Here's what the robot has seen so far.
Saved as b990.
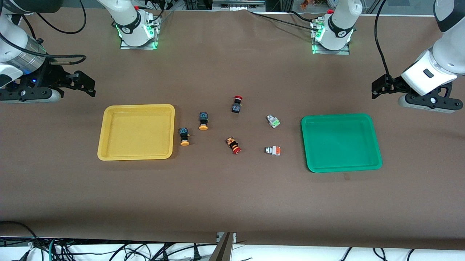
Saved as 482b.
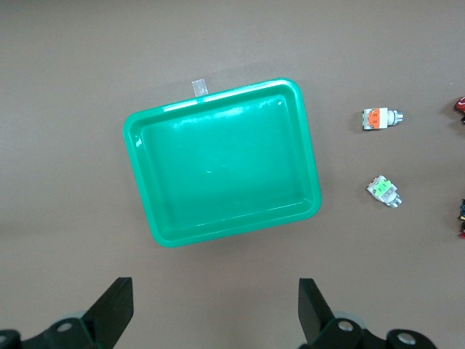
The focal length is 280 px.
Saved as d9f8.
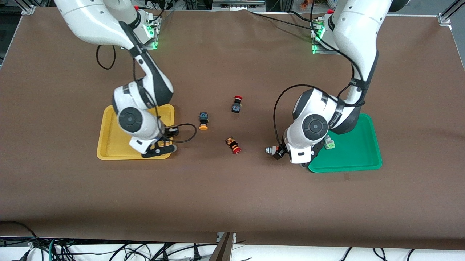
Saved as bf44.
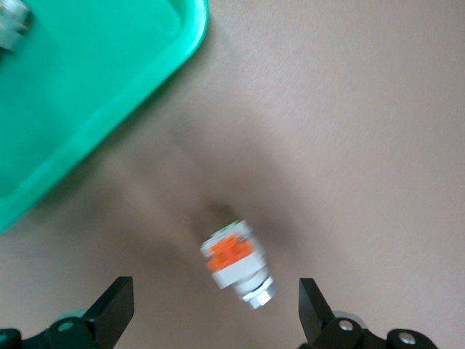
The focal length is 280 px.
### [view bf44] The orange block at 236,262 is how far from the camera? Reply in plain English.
The z-distance from the camera to the orange block at 236,262 is 8.5 inches.

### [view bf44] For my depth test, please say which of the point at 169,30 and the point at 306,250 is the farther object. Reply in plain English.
Comparing how far the point at 169,30 and the point at 306,250 are from the camera, the farther is the point at 306,250.

